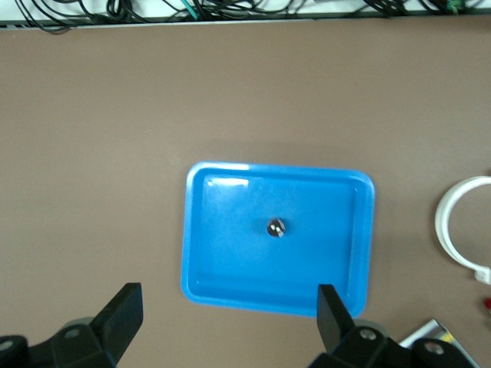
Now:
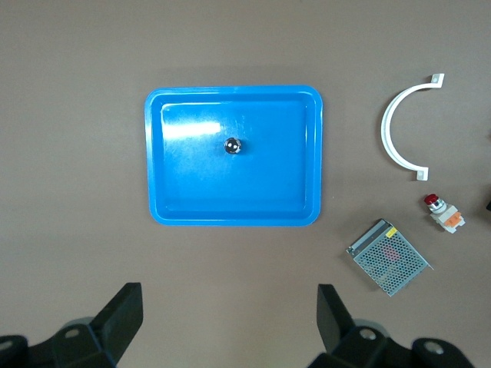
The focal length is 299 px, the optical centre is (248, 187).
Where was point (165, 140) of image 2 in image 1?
[204, 211]
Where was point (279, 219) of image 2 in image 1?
hidden
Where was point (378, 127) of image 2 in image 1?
[432, 217]
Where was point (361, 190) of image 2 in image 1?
[411, 285]
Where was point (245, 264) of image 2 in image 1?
[277, 353]
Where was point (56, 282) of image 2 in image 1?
hidden
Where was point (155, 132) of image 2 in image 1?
[195, 204]
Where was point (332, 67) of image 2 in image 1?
[385, 152]
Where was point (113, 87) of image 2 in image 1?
[157, 154]
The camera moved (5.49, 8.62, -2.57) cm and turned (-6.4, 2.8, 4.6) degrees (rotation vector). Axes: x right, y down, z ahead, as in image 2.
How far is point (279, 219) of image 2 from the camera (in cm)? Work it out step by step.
In image 1: hidden, so can't triangulate
Depth by eye ~ 58.7 cm
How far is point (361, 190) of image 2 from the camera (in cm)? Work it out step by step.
In image 1: (411, 285)
Lens distortion: small
Corrected for the turn = (411, 285) rotated by (6.4, -2.8, -4.6) degrees = (394, 235)
Disparity in y = 235 - 190 = 45 px
Pixels from centre = 235 - 187 = 48 px
Depth = (focal length * move down - pixels from centre * move ahead) / disparity = (299 * 8.62 - 48 * (-2.57)) / 45 = (2577.38 - (-123.36)) / 45 = 2700.74 / 45 = 60.0 cm
